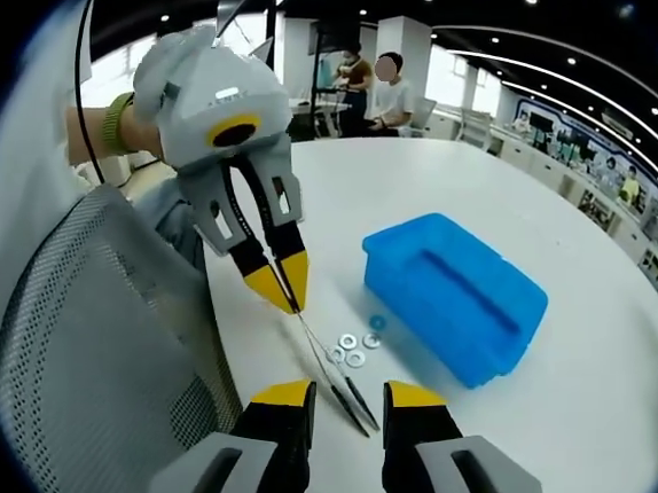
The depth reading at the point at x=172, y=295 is 19.2cm.
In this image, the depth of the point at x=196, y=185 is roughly 13.4cm.
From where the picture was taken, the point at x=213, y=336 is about 20.7cm away.
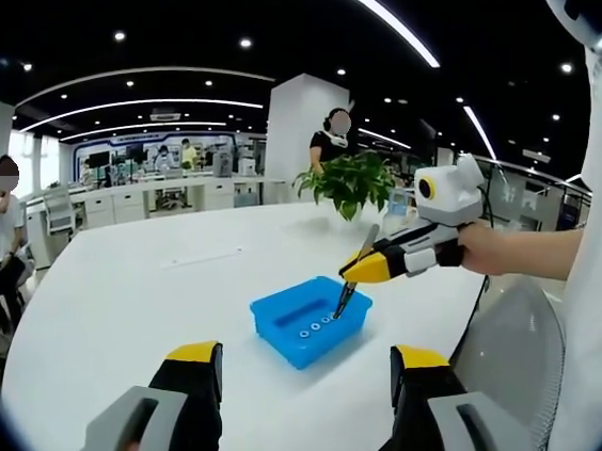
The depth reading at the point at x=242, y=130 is 541.2cm.
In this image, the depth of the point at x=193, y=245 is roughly 65.5cm.
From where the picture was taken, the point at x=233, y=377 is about 23.5cm away.
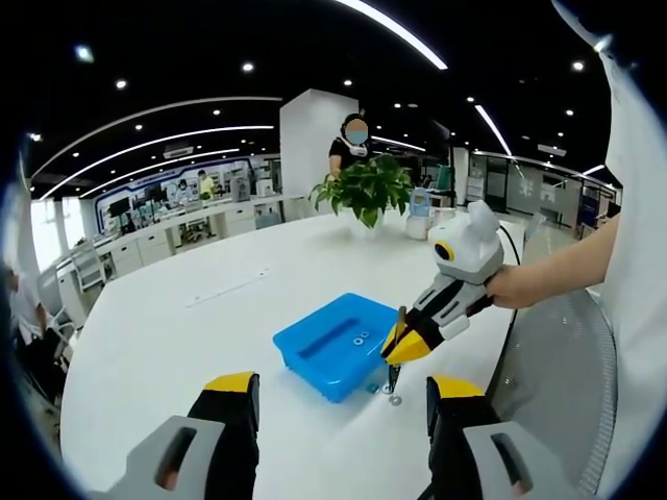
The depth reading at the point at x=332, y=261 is 66.2cm.
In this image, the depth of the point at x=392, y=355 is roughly 22.3cm.
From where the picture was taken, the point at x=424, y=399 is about 23.6cm away.
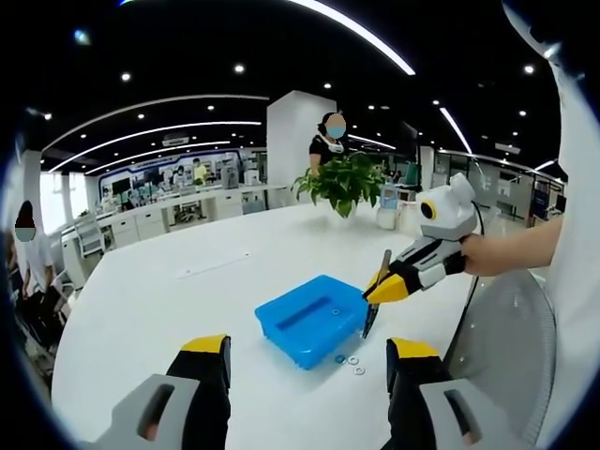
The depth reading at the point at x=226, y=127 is 450.2cm.
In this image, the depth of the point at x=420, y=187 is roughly 181.9cm.
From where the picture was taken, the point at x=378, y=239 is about 72.4cm away.
